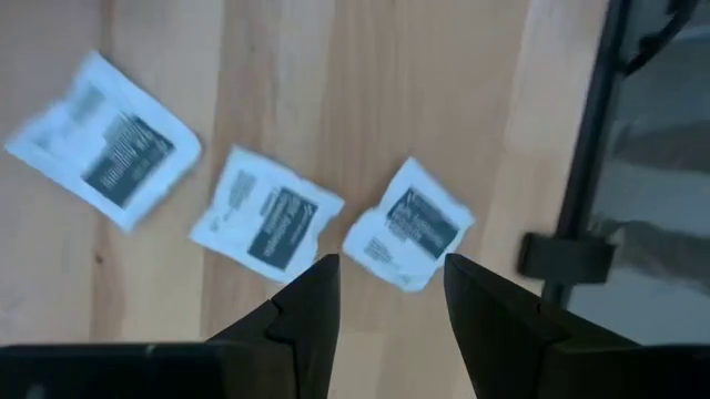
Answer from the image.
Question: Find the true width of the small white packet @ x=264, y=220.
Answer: About 5.2 cm

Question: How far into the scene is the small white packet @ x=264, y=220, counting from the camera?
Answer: About 16.8 cm

